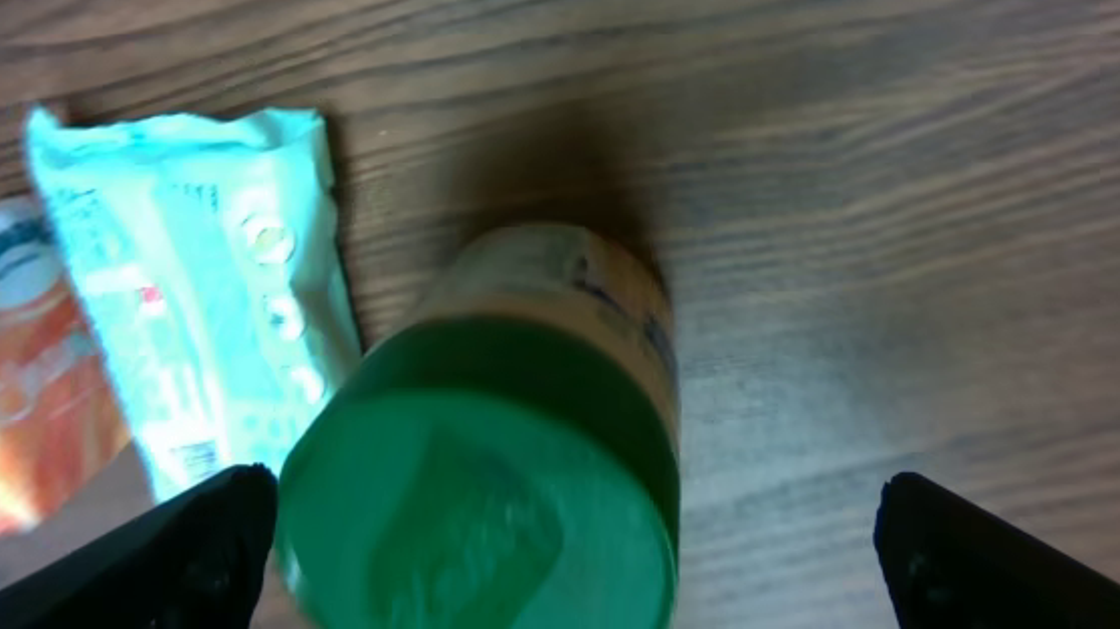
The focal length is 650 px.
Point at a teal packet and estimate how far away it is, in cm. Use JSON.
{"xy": [190, 203], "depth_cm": 15.0}
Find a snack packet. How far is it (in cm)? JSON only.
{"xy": [33, 427], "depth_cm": 16.1}
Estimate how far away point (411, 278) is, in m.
0.178
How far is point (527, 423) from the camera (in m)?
0.092
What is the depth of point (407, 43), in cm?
15.6
